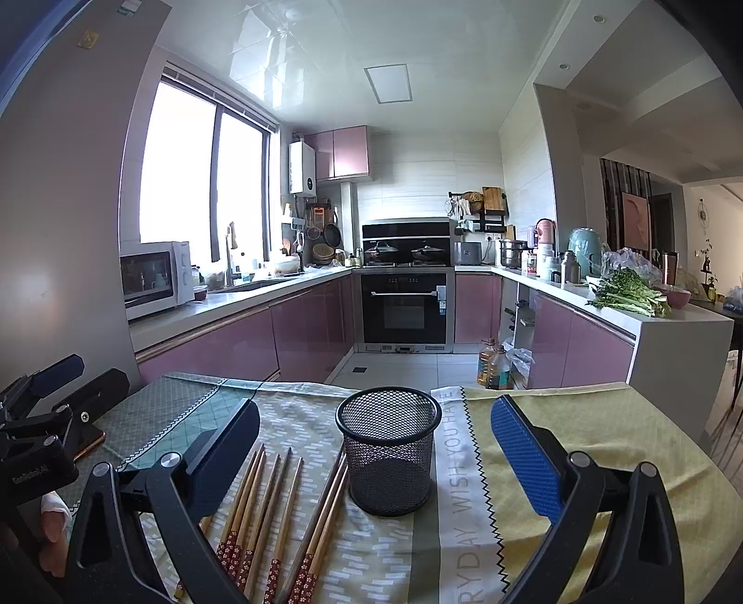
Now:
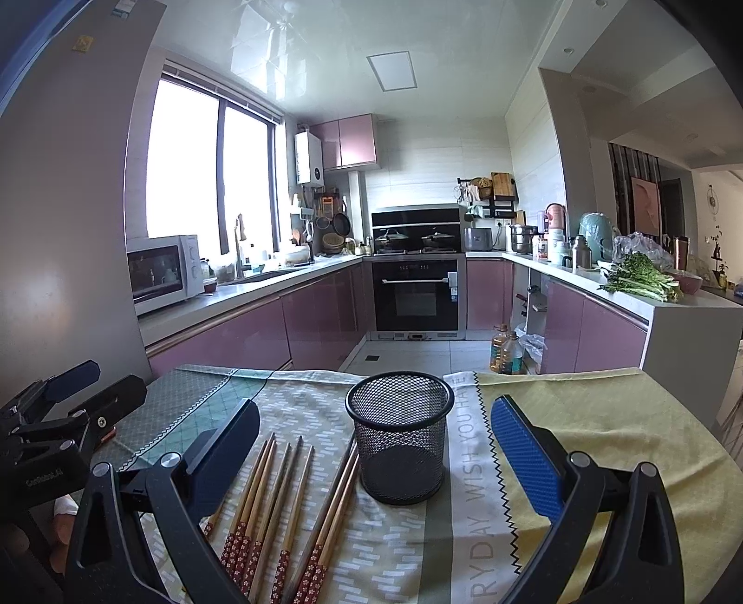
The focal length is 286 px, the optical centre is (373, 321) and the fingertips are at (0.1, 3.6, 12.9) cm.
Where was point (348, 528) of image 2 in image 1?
[337, 538]
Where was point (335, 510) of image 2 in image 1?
[324, 521]
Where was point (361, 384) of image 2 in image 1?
[351, 399]
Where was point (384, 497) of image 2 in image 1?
[373, 508]
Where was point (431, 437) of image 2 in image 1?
[418, 451]
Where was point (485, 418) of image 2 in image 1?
[472, 431]
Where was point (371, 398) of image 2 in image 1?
[360, 413]
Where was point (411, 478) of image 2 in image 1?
[399, 491]
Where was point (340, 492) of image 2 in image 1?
[329, 503]
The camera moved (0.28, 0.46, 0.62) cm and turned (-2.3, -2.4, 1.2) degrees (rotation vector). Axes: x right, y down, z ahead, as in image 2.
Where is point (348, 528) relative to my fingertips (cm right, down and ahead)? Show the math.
Match in image 1: (337, 538)
Lens distortion: too large to triangulate
Depth by eye ≈ 19.3 cm
Right of the camera ≈ -2.1 cm
Down from the camera ≈ 17.4 cm
From the fingertips = (right, down, depth) - fingertips = (-2.1, 17.4, 19.3) - (0.1, 3.6, 12.9) = (-2.2, 13.8, 6.4) cm
Between the fingers? no
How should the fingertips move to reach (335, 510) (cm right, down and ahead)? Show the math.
Match in image 1: (324, 521)
Lens distortion: too large to triangulate
Depth by eye ≈ 21.1 cm
Right of the camera ≈ -3.4 cm
Down from the camera ≈ 16.8 cm
From the fingertips = (right, down, depth) - fingertips = (-3.4, 16.8, 21.1) - (0.1, 3.6, 12.9) = (-3.5, 13.2, 8.2) cm
Between the fingers? no
